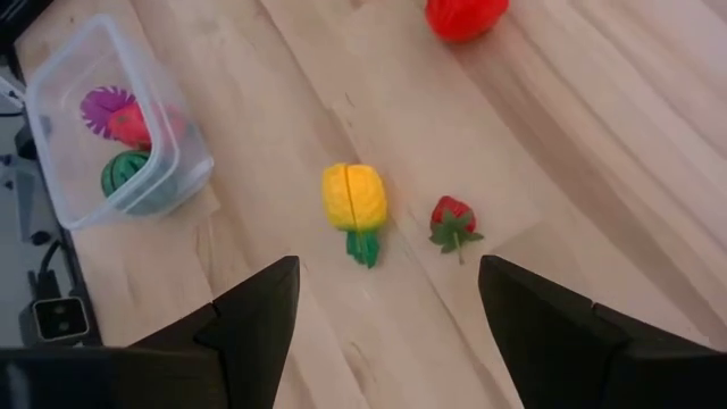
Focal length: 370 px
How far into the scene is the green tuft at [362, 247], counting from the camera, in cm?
Approx. 27.7 cm
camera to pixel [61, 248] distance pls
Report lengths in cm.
Approx. 42.2 cm
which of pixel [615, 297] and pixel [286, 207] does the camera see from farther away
Pixel [286, 207]
